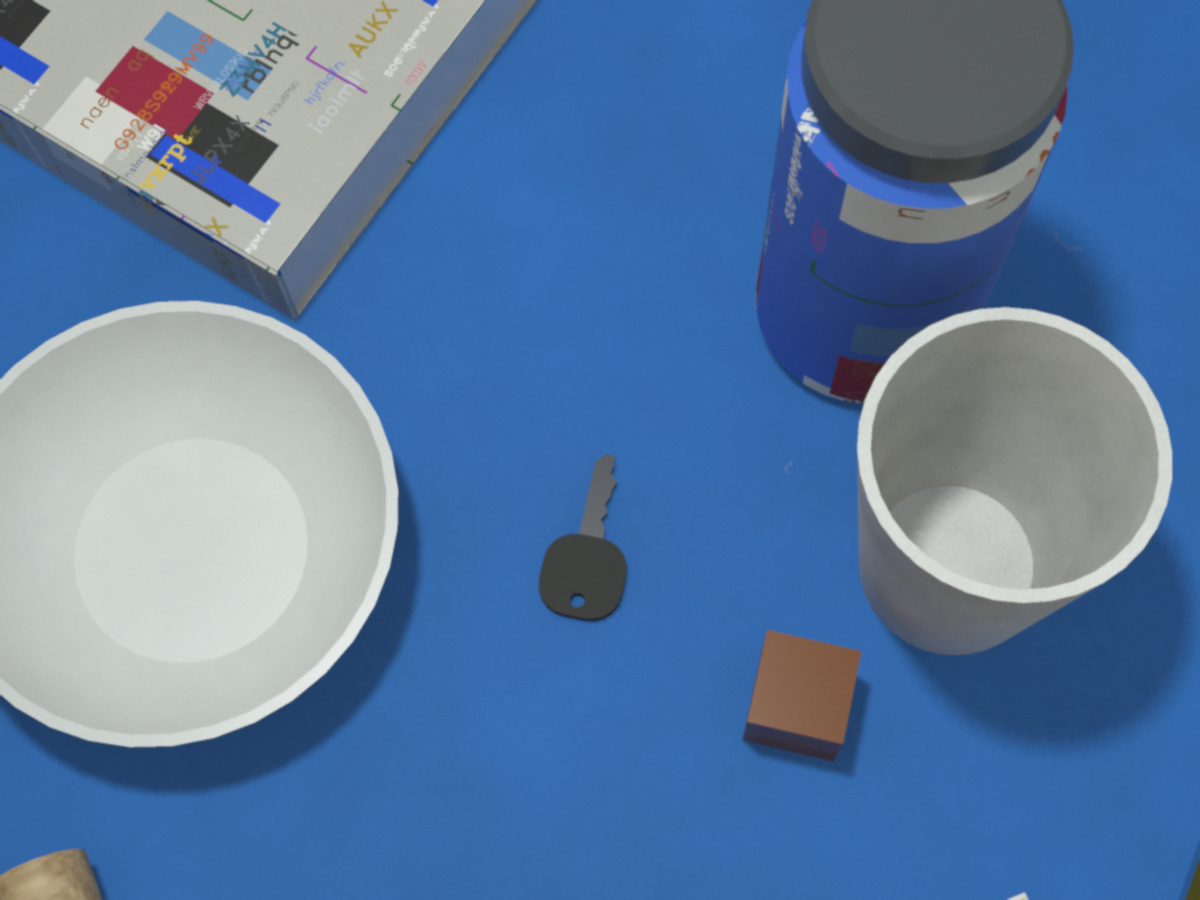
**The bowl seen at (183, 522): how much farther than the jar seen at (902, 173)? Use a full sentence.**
Relative to the jar seen at (902, 173), the bowl seen at (183, 522) is further back by 11.4 cm.

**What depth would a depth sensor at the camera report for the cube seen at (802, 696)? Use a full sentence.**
The cube seen at (802, 696) is at a depth of 48.0 cm.

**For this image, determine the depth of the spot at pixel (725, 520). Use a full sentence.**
From the lens, the spot at pixel (725, 520) is about 52.2 cm away.

